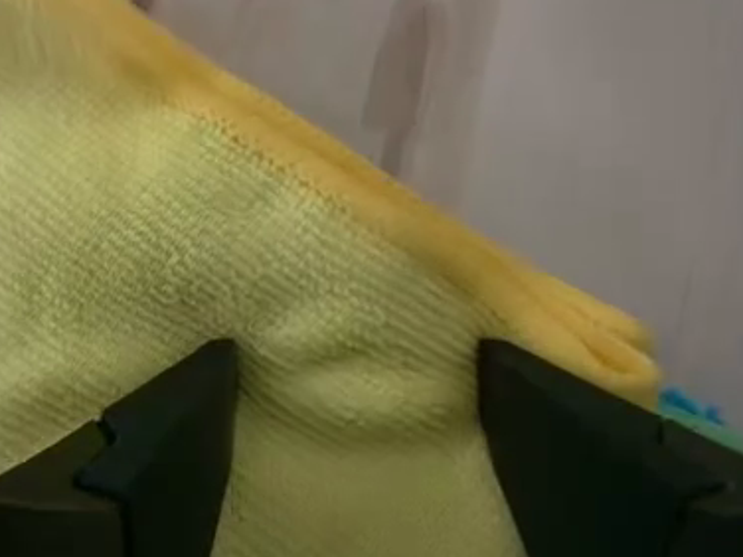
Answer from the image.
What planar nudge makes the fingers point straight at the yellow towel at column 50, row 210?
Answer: 0.053m to the left / 0.025m up.
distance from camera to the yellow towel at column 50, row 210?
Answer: 0.111m.
